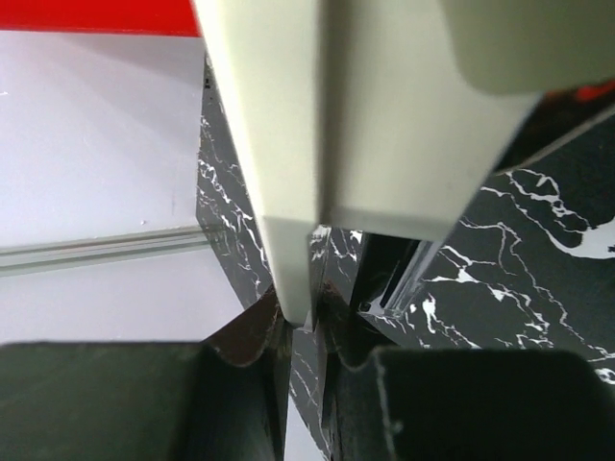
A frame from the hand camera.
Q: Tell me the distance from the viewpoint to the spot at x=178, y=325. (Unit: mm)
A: 511 mm
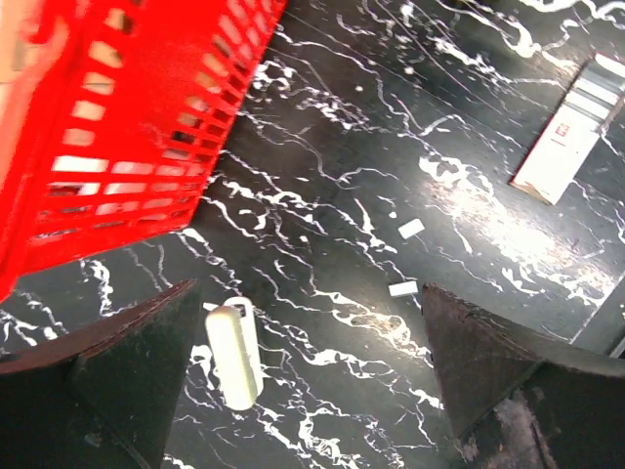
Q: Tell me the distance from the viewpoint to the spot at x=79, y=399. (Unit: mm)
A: 73 mm
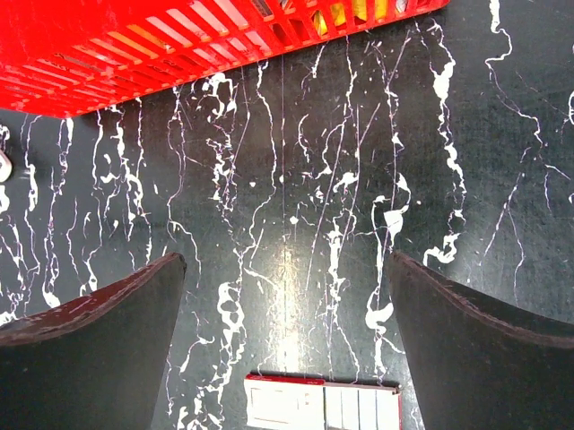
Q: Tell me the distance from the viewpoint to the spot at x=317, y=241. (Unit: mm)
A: 287 mm
